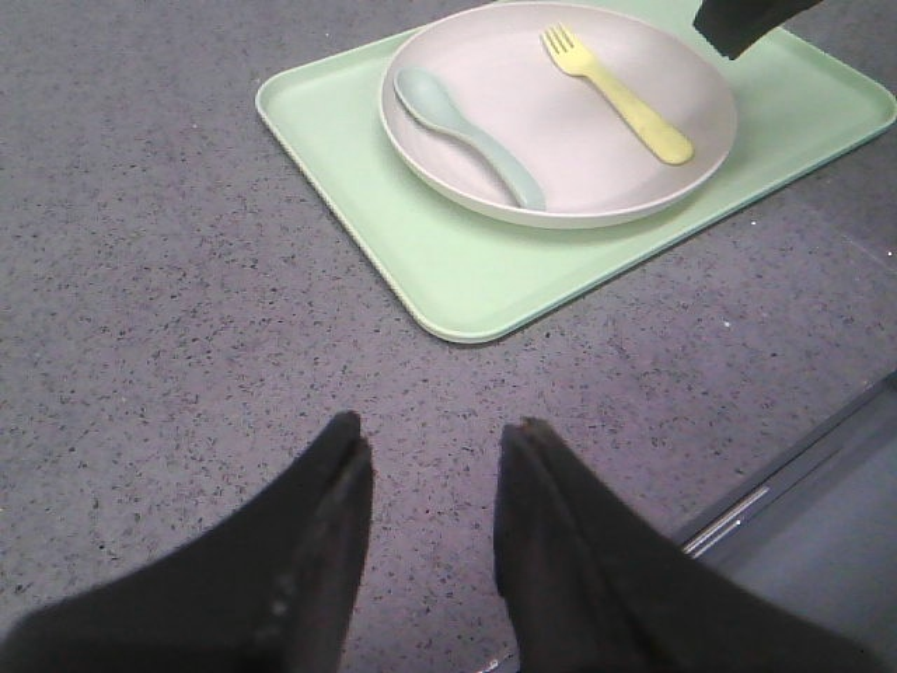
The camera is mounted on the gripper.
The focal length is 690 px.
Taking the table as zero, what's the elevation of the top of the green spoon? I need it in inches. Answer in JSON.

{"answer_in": 1.0}

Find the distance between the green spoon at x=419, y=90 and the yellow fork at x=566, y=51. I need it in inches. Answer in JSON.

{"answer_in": 4.9}

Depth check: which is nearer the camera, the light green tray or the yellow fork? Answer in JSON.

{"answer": "light green tray"}

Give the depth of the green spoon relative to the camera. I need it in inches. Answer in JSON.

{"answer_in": 18.0}

